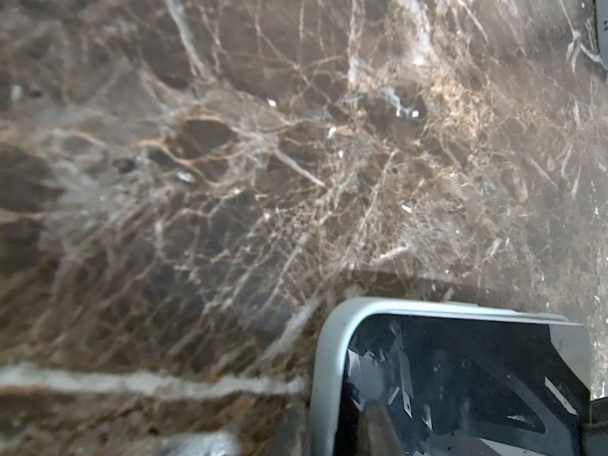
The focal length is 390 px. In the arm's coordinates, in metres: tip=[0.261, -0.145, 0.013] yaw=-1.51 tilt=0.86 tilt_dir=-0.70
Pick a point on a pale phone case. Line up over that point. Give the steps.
Pale phone case: pixel (326, 370)
Going straight down, the gripper lands at: (329, 430)
Error right in the image ≈ 0.000 m
Error up in the image ≈ 0.013 m
Image right, in the arm's axes = (cos(yaw), sin(yaw)) = (cos(-1.51), sin(-1.51)) = (0.061, -0.998)
Image up, in the arm's axes = (-sin(yaw), cos(yaw)) = (0.998, 0.061)
Move = error right · image right + error up · image up = 0.000 · (0.061, -0.998) + 0.013 · (0.998, 0.061) = (0.013, 0.001) m
New position = tip + move = (0.261, -0.145) + (0.013, 0.001) = (0.274, -0.144) m
Distance to move = √(0.013² + 0.001²) = 0.013 m
Lined up before the move (within 0.02 m)? 0.013 < 0.02, so yes
